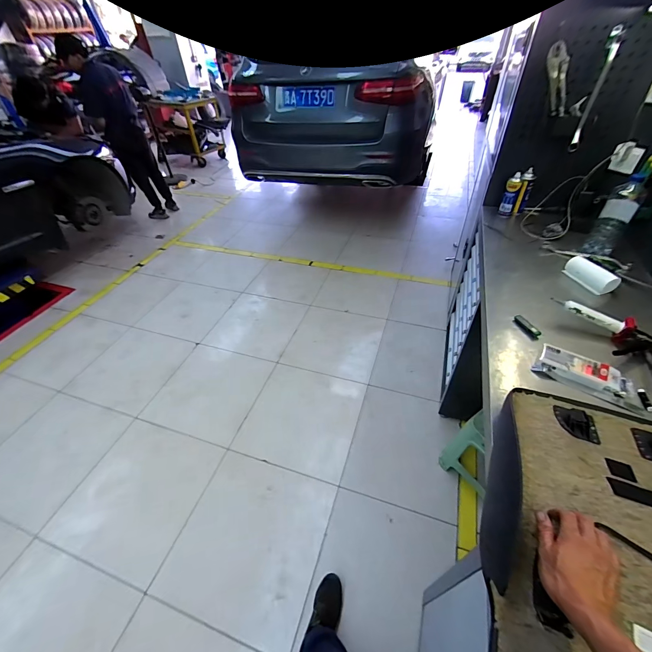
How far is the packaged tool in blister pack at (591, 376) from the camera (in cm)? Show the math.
Edges: (538, 357), (651, 404)
Real span across the line of sight: about 32.7 cm
Span in the image = sqrt((651 - 538)^2 + (404 - 357)^2) = 122 px
Focal length: about 310 px
Distance from the camera = focal length * real span / span in the image = 310 * 32.7 / 122 = 83.1 cm
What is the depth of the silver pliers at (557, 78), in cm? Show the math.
Edges: (559, 39), (552, 116)
Real span across the line of sight: about 26.9 cm
Span in the image = sqrt((559 - 552)^2 + (116 - 39)^2) = 77 px
Distance from the camera = focal length * real span / span in the image = 310 * 26.9 / 77 = 108.3 cm
